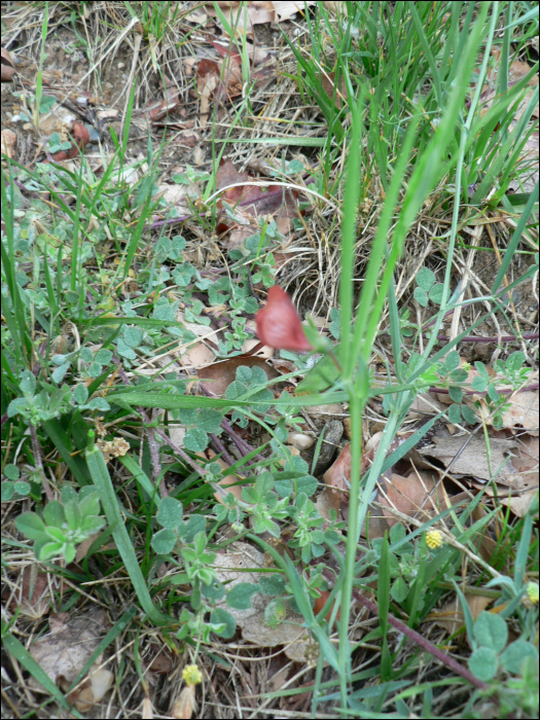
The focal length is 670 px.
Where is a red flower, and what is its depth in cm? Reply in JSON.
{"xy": [281, 323], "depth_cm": 12.9}
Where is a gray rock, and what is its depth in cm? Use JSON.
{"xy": [326, 446], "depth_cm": 21.7}
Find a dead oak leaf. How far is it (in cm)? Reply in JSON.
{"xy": [472, 456], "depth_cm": 20.8}
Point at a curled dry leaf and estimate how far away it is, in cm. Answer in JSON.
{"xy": [259, 605], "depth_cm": 18.8}
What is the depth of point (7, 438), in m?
0.183
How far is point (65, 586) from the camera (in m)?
0.182
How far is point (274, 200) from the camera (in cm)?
27.4
